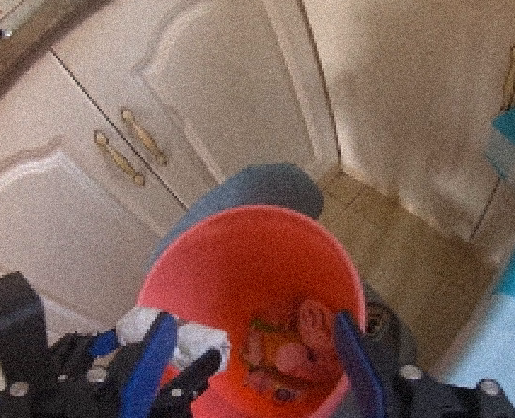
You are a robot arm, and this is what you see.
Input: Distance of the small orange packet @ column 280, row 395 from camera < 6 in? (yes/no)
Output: No.
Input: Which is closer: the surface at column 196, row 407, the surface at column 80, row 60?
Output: The surface at column 196, row 407.
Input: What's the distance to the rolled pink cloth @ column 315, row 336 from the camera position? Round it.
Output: 14 in.
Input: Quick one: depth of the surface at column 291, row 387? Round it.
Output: 14 in.
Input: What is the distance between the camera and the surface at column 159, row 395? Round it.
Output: 5 in.
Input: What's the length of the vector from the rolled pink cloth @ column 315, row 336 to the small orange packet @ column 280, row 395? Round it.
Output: 4 in.
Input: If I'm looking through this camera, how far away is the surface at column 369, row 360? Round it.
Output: 3 in.
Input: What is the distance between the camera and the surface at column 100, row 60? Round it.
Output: 13 in.
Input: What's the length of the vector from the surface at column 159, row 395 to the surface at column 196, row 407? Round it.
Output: 5 in.
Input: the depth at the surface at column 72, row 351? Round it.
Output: 7 in.
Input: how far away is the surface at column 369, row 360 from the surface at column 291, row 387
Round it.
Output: 13 in.
